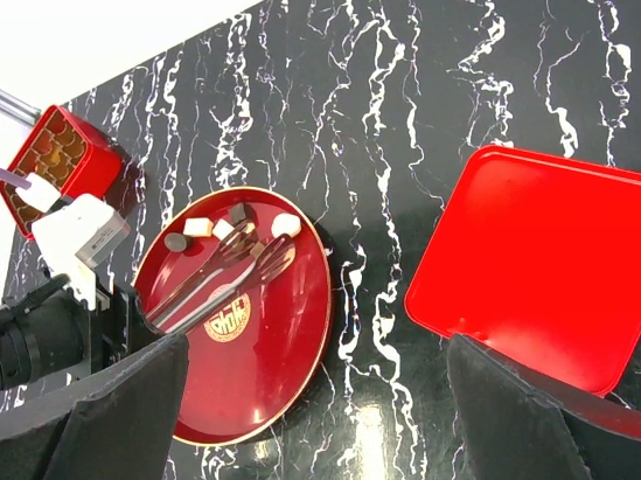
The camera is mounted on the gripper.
Prompt: To slide the gold emblem away from the red lid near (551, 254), which way should I push it, left or right, from the camera's view?
Response: Left

Prompt: If the arm picks up objects in order from the right of the image to the left, which does it grab first, the gold emblem or the red lid?
Response: The red lid

